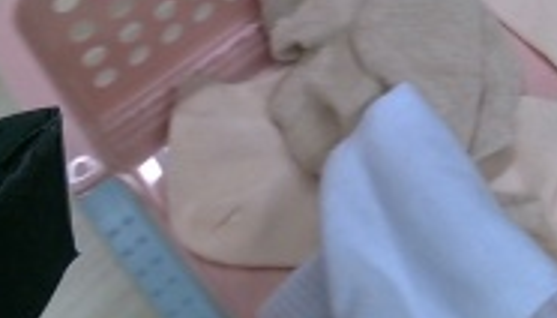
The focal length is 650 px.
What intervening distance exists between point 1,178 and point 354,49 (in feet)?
0.589

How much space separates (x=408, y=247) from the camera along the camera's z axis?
193mm

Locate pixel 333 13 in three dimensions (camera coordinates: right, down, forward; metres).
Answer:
(0.022, -0.057, 0.251)

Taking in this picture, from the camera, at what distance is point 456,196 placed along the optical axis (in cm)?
19.6

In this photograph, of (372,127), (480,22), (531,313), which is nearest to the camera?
(531,313)

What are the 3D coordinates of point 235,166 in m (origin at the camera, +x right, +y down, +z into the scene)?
(-0.016, 0.002, 0.245)

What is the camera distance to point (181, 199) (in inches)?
9.48

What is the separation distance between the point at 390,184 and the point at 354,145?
19 millimetres

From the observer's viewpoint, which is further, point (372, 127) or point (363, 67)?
point (363, 67)

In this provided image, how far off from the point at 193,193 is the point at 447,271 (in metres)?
0.099

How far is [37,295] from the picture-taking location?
0.289 feet

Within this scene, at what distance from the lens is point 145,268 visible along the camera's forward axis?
0.156 meters

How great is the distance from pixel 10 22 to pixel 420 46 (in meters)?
0.141

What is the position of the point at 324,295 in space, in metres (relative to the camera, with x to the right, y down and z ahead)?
(0.015, 0.045, 0.219)

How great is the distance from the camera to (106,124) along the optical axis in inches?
10.02

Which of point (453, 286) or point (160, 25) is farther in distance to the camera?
point (160, 25)

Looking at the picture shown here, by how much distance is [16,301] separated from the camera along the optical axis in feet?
0.272

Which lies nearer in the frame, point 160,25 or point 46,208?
point 46,208

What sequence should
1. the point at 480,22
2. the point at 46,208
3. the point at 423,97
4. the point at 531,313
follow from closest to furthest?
1. the point at 46,208
2. the point at 531,313
3. the point at 423,97
4. the point at 480,22

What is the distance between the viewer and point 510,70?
25.5 centimetres

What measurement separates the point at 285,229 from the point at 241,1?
94 millimetres

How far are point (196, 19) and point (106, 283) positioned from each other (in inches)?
4.08

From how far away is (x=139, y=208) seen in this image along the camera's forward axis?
0.162 metres
